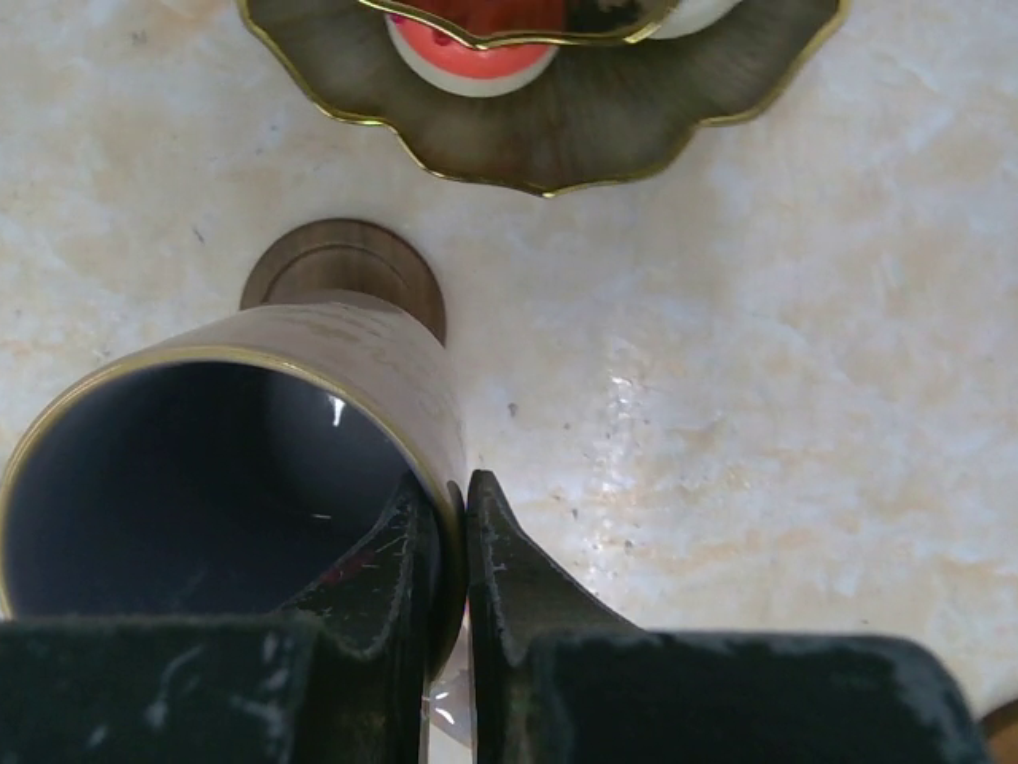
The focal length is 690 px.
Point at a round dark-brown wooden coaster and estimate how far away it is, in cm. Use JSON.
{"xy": [339, 253], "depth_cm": 29.5}
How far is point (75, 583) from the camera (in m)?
0.135
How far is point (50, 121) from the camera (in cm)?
29.0
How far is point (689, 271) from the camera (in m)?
0.300
